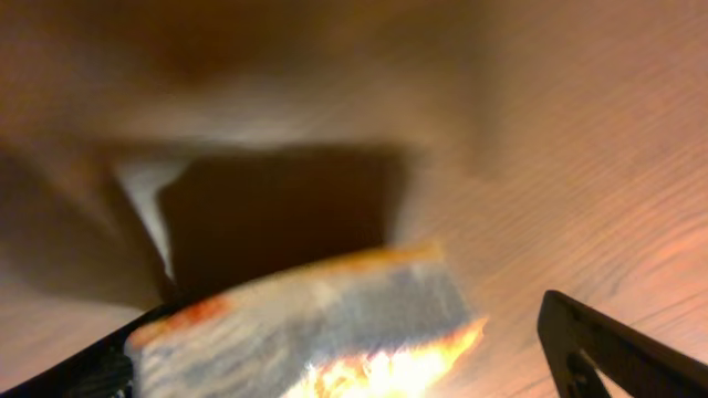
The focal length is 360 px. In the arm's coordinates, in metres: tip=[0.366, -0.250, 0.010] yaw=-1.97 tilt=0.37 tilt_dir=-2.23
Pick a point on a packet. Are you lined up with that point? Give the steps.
Packet: at (321, 321)
Spot straight below the gripper: (349, 328)
Error right in the picture ~ -0.007 m
Error up in the picture ~ 0.001 m
Picture right, in the arm's axes = (cos(yaw), sin(yaw)) = (cos(-1.97), sin(-1.97)) = (-0.389, -0.921)
Picture up, in the arm's axes = (-sin(yaw), cos(yaw)) = (0.921, -0.389)
Move = error right * picture right + error up * picture up = -0.007 * (-0.389, -0.921) + 0.001 * (0.921, -0.389) = (0.004, 0.006) m
Goal = tip + move = (0.366, -0.250) + (0.004, 0.006) = (0.370, -0.244) m
Distance to move = sqrt(0.004**2 + 0.006**2) = 0.007 m
Lined up (within 0.02 m)? 0.007 < 0.02, so yes
